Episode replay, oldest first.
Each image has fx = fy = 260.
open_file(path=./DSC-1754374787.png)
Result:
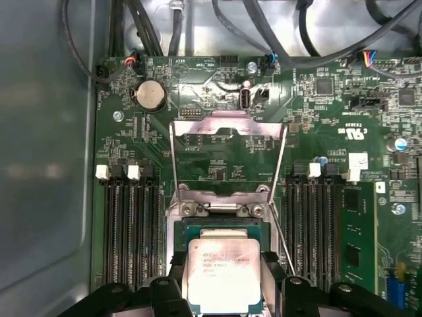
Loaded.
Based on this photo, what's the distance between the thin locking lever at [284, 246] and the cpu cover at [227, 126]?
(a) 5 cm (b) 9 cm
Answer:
b
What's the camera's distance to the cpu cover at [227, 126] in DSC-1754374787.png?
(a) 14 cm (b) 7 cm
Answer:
a
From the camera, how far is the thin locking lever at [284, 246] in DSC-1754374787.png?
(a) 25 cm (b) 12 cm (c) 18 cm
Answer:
c
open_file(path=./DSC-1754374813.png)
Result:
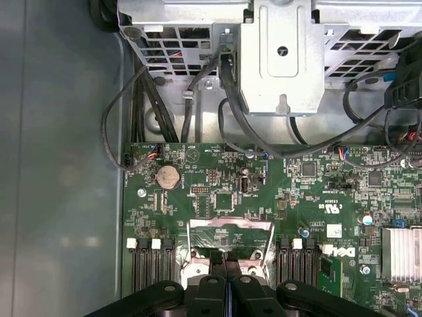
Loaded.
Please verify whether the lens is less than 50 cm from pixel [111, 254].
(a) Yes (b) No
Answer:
a
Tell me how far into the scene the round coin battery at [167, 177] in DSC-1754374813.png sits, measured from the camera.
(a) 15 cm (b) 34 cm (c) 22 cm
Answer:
c
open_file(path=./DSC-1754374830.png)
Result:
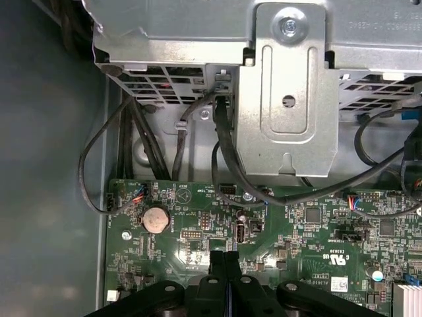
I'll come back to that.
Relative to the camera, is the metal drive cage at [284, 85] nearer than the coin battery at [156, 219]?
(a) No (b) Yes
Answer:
b
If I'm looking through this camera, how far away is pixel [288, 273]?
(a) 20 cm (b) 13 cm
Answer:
a
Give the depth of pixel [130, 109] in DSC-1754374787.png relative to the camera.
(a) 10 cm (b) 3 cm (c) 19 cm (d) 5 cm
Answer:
c
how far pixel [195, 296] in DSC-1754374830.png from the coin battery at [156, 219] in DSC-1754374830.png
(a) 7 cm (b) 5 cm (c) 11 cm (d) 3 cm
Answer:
c
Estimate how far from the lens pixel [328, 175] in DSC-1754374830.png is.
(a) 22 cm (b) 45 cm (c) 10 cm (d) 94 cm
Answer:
a
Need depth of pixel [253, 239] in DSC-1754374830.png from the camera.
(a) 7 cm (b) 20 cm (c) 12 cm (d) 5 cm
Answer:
b
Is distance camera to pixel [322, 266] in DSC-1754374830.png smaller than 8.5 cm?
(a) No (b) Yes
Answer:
a
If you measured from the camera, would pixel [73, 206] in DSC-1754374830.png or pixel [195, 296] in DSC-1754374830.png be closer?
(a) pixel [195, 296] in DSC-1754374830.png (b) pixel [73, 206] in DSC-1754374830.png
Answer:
a
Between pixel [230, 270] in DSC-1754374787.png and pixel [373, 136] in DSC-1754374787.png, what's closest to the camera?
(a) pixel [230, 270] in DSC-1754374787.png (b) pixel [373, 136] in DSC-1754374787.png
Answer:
a
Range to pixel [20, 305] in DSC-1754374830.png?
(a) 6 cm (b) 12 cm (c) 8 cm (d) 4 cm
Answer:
b
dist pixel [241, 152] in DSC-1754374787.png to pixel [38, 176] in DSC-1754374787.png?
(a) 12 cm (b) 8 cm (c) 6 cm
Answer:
a
